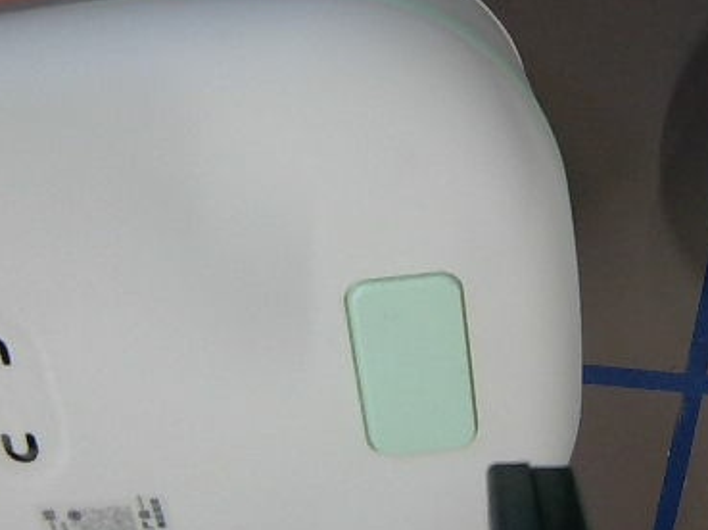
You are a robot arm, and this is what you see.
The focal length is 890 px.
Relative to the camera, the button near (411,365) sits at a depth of 20 centimeters.
